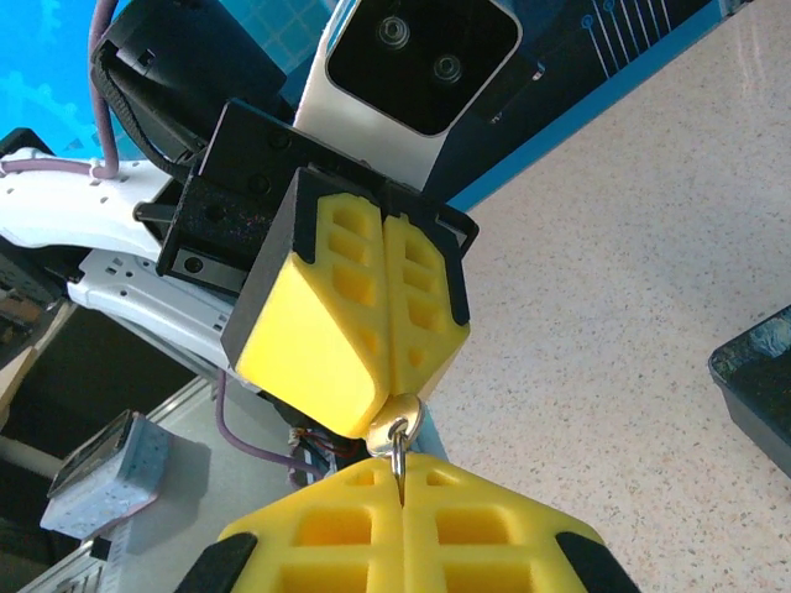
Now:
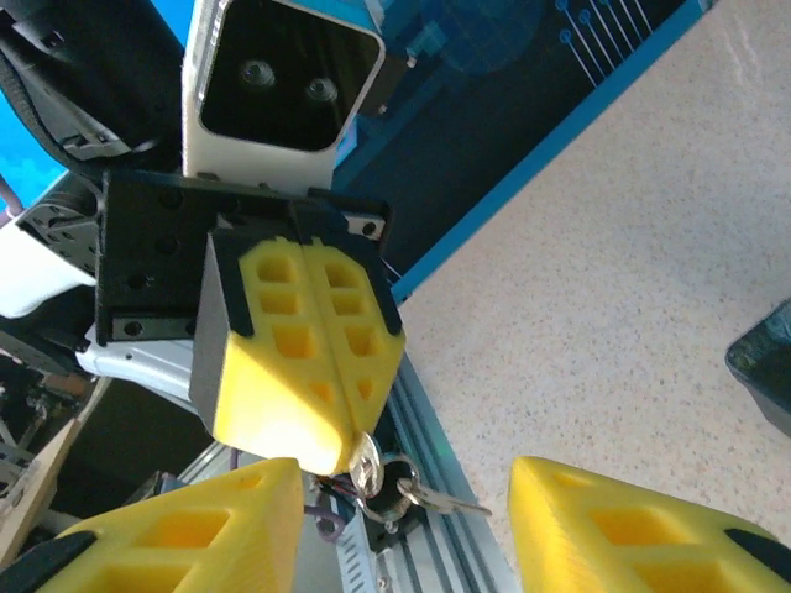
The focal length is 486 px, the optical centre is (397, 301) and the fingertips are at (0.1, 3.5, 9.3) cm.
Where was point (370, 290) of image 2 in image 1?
[443, 277]
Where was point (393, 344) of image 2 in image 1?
[456, 331]
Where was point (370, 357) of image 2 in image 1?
[427, 332]
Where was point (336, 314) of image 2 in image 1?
[403, 281]
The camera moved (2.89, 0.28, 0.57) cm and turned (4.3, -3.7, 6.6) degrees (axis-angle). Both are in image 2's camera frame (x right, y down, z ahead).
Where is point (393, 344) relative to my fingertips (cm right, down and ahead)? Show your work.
In image 1: (456, 331)
Lens distortion: small
Corrected for the turn = (456, 331) rotated by (-4.3, 3.7, -6.6) degrees = (494, 359)
Disparity in x = 494 - 393 = 101 px
Pixels from centre = 494 - 397 = 97 px
Depth = (focal length * move right - pixels from centre * move ahead) / disparity = (486 * 2.89 - 97 * 0.57) / 101 = (1404.54 - 55.29) / 101 = 1349.25 / 101 = 13.4 cm
Right of the camera = (x - centre x) * depth / focal length = (393 - 397) * 13.4 / 486 = -0.1 cm
Down from the camera = (y - centre y) * depth / focal length = (344 - 301) * 13.4 / 486 = 1.2 cm
Offset = (right, down, depth) - fingertips = (-0.1, 1.2, 13.4) - (0.1, 3.5, 9.3) = (-0.2, -2.3, 4.1) cm
Between the fingers? no
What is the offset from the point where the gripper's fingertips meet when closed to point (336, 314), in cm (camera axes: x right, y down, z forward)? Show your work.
In image 1: (403, 281)
Lens distortion: small
Corrected for the turn = (403, 281) rotated by (-4.3, 3.7, -6.6) degrees = (434, 315)
Disparity in x = 434 - 336 = 98 px
Pixels from centre = 434 - 397 = 37 px
Depth = (focal length * move right - pixels from centre * move ahead) / disparity = (486 * 2.89 - 37 * 0.57) / 98 = (1404.54 - 21.09) / 98 = 1383.45 / 98 = 14.1 cm
Right of the camera = (x - centre x) * depth / focal length = (336 - 397) * 14.1 / 486 = -1.8 cm
Down from the camera = (y - centre y) * depth / focal length = (314 - 301) * 14.1 / 486 = 0.4 cm
Offset = (right, down, depth) - fingertips = (-1.8, 0.4, 14.1) - (0.1, 3.5, 9.3) = (-1.9, -3.1, 4.8) cm
Between the fingers? no
